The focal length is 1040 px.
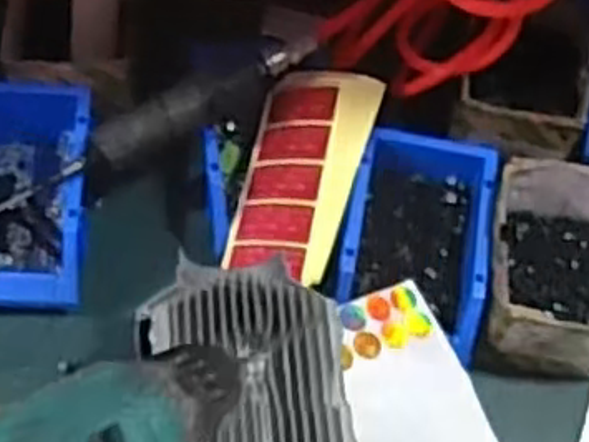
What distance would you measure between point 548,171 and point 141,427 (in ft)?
1.958

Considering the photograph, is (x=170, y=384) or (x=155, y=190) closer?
(x=170, y=384)

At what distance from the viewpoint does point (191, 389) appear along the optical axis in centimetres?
37.3

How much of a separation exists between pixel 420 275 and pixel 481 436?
143 millimetres

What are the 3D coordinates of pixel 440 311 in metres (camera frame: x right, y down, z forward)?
(0.118, 0.074, 0.841)

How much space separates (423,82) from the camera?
886 mm

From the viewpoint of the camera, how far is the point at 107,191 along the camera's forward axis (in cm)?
92.3

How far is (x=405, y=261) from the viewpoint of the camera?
0.869 meters

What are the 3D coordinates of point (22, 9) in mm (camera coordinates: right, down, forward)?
(-245, -189, 933)

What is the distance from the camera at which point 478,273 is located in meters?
0.815

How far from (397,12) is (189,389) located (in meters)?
0.587

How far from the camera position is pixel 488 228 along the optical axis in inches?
32.81

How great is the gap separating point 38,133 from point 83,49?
0.085 m

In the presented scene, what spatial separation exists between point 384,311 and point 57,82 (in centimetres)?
32.8

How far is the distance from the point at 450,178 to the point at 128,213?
28.3 centimetres

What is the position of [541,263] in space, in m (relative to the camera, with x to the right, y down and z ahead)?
(0.211, 0.037, 0.889)

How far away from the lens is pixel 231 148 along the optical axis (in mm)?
916

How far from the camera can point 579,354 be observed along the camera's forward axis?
84.3 centimetres

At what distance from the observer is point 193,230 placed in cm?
89.3
